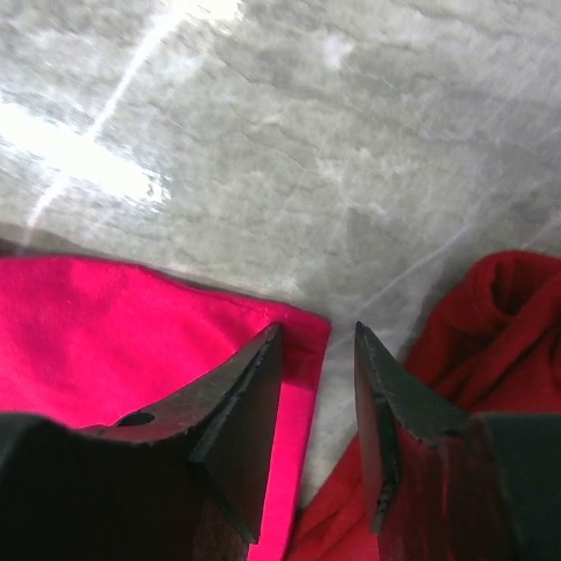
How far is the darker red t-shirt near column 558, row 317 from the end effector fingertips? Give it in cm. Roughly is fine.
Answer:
~7 centimeters
